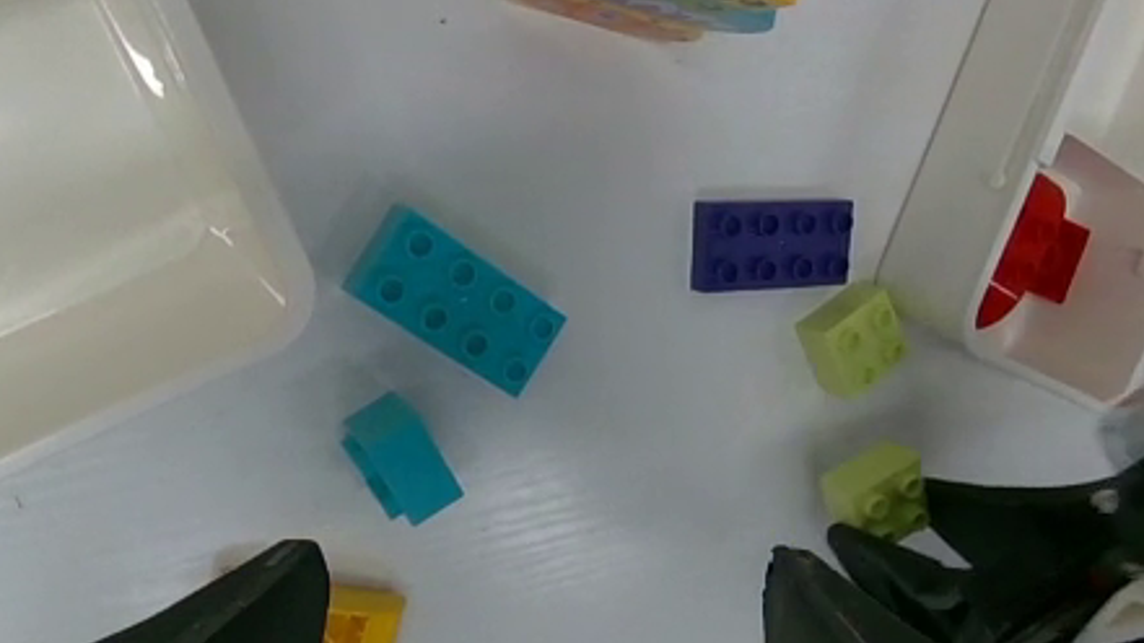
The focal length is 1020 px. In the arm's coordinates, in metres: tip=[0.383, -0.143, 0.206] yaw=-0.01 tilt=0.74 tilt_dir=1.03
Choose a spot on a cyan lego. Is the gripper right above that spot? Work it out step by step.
Cyan lego: pixel (421, 278)
Spot straight below the gripper: (294, 363)
Gap right in the picture ≈ 0.036 m
Gap up in the picture ≈ 0.026 m
Picture right, in the arm's axes = (cos(yaw), sin(yaw)) = (cos(-0.01), sin(-0.01)) = (1.000, -0.010)
Picture up, in the arm's axes = (-sin(yaw), cos(yaw)) = (0.010, 1.000)
Move = gap right * picture right + gap up * picture up = 0.036 * (1.000, -0.010) + 0.026 * (0.010, 1.000) = (0.036, 0.026) m
Target = tip + move = (0.383, -0.143) + (0.036, 0.026) = (0.419, -0.117) m
Length of the move = sqrt(0.036^2 + 0.026^2) = 0.044 m
Lined up (within 0.02 m)? 0.044 >= 0.02, so no
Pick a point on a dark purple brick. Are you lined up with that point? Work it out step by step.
Dark purple brick: pixel (756, 245)
Spot straight below the gripper: (294, 363)
Gap right in the picture ≈ 0.163 m
Gap up in the picture ≈ 0.034 m
Picture right, in the arm's axes = (cos(yaw), sin(yaw)) = (cos(-0.01), sin(-0.01)) = (1.000, -0.010)
Picture up, in the arm's axes = (-sin(yaw), cos(yaw)) = (0.010, 1.000)
Move = gap right * picture right + gap up * picture up = 0.163 * (1.000, -0.010) + 0.034 * (0.010, 1.000) = (0.163, 0.032) m
Target = tip + move = (0.383, -0.143) + (0.163, 0.032) = (0.546, -0.111) m
Length of the move = sqrt(0.163^2 + 0.032^2) = 0.166 m
Lined up (within 0.02 m)? 0.166 >= 0.02, so no
